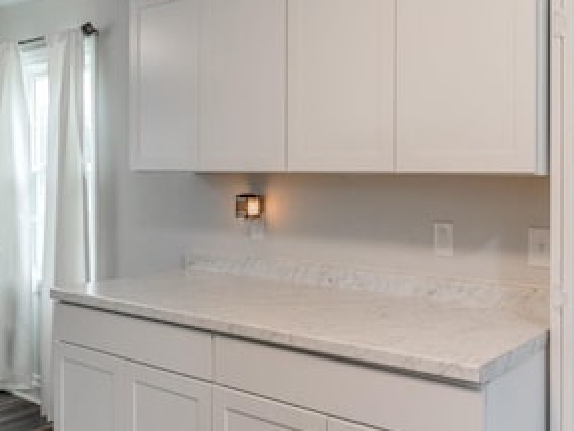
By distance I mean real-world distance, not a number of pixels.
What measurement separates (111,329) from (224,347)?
605 mm

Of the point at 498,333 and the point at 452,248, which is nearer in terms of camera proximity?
the point at 498,333

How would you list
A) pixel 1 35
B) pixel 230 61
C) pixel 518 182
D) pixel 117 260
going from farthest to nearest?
pixel 1 35 > pixel 117 260 > pixel 230 61 > pixel 518 182

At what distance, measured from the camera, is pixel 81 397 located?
269 cm

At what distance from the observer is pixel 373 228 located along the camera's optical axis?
258cm

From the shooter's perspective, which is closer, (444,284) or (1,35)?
(444,284)

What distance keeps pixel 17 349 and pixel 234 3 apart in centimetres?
296

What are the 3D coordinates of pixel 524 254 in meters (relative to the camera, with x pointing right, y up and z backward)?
(0.81, -0.14, -2.11)

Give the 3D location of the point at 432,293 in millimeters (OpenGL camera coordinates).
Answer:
(541, -288, -2352)

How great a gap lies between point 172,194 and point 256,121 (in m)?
1.09

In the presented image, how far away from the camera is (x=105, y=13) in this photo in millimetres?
3838

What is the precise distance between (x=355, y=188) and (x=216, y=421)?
1.04 m

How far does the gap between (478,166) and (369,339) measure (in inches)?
23.5

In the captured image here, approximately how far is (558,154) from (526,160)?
98mm

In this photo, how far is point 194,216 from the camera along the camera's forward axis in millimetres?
3384

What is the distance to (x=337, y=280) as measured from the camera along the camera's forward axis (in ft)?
8.82

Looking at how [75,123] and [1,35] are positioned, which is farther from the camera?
[1,35]

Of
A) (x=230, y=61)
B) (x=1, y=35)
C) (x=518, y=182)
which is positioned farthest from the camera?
(x=1, y=35)

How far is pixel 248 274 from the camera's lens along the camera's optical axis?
3.05m

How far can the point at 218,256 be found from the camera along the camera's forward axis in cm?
322

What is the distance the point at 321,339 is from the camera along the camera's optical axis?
1.83m

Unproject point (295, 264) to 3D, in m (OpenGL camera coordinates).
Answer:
(0.05, -0.21, -2.86)

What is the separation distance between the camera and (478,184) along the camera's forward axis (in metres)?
2.24
